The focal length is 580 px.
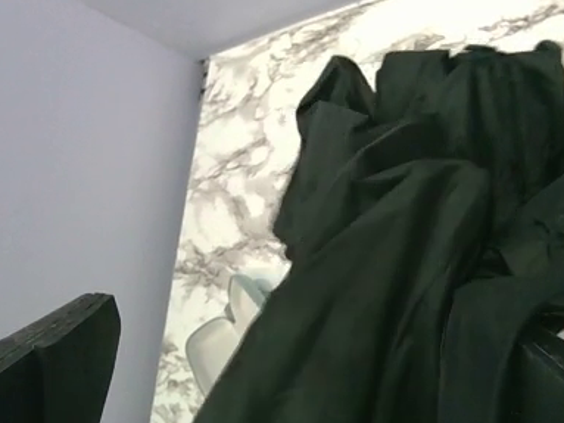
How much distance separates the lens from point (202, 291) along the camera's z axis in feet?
2.777

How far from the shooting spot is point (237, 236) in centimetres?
82.1

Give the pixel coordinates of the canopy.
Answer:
[421, 299]

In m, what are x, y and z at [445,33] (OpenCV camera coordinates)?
(0.185, -0.201, 0.653)

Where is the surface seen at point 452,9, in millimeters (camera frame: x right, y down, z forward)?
(194, -228, 652)

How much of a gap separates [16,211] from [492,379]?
0.782 metres

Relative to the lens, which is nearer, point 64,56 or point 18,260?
point 18,260

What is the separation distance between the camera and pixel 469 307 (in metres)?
0.132

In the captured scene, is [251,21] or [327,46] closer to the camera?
[327,46]

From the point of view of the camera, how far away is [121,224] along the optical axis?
89.5cm

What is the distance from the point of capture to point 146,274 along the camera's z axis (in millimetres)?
921

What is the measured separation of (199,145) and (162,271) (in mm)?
212

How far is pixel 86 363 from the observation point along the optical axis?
0.419 feet

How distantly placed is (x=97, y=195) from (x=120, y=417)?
0.338 metres

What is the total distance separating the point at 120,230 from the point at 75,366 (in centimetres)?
79.7

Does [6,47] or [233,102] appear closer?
[6,47]

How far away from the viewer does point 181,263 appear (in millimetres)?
895

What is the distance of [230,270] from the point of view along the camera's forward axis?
81.5cm
